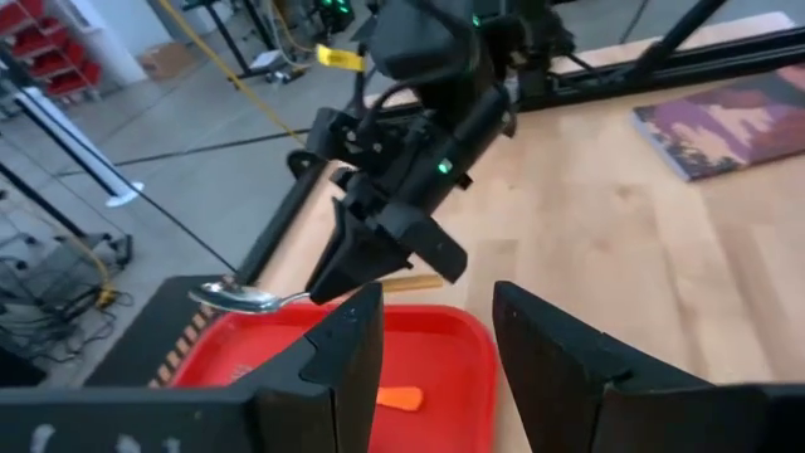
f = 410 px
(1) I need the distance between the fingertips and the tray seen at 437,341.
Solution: 31.7 centimetres.
